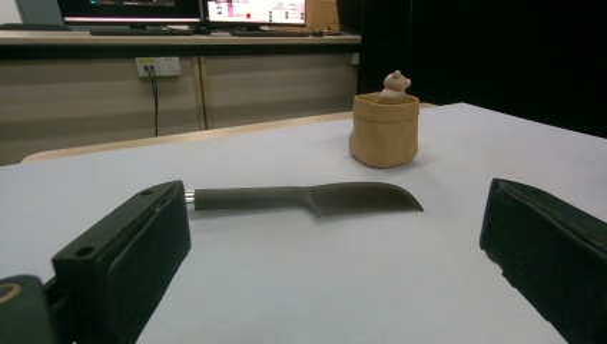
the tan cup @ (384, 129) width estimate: 3 inches
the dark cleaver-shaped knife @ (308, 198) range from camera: 11 inches
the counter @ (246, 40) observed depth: 54 inches
